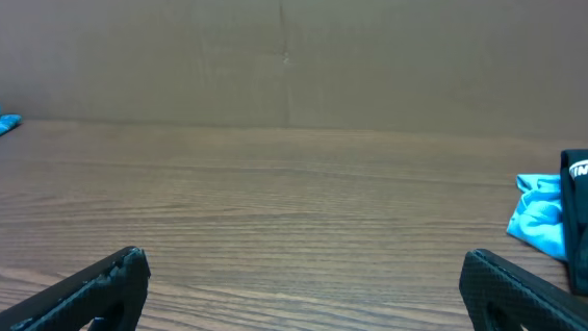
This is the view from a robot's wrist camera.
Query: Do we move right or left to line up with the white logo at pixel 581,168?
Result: Right
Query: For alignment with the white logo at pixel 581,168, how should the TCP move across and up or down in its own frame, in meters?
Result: Right by 0.29 meters, down by 0.10 meters
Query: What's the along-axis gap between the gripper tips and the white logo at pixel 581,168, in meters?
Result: Roughly 0.24 meters
